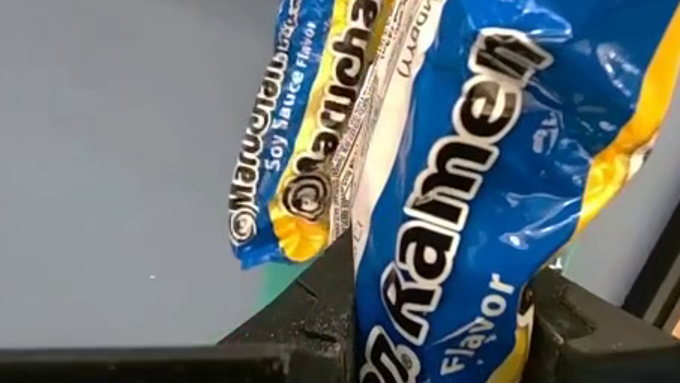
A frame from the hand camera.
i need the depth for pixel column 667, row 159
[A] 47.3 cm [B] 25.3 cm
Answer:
B
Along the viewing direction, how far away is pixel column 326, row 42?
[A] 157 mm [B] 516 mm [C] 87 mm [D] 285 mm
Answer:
A
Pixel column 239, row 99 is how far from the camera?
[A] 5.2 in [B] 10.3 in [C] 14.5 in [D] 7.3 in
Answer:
B
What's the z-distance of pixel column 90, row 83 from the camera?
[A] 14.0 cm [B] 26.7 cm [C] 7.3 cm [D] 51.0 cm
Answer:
B
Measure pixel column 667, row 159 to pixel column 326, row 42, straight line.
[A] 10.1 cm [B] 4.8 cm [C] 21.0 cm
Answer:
C
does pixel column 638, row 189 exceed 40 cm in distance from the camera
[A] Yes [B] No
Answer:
B
